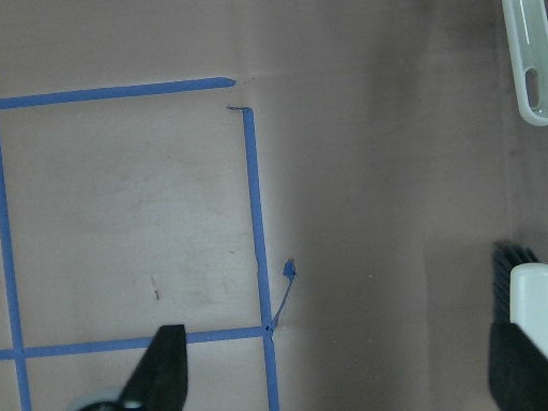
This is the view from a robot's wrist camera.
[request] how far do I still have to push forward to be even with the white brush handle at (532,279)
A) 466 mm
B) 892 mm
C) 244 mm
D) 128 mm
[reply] C
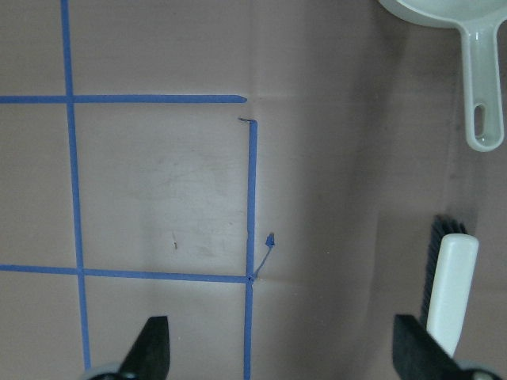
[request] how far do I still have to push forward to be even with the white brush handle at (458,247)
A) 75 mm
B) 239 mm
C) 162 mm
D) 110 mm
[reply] B
